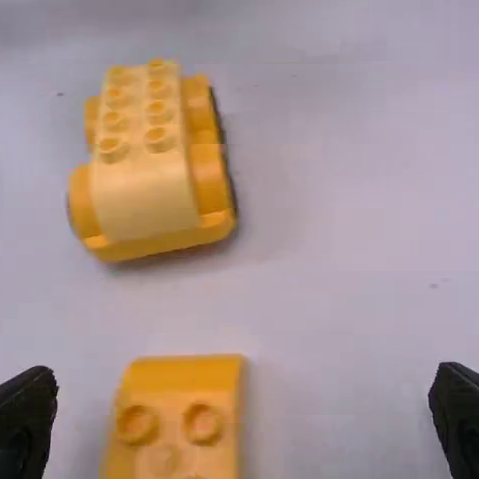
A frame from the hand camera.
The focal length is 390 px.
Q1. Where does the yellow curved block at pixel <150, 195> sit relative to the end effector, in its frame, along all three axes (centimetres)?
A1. 3.2 centimetres left, 3.0 centimetres up and 5.5 centimetres forward from the fingertips.

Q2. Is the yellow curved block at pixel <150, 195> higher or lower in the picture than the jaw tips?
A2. The yellow curved block at pixel <150, 195> is higher in the picture.

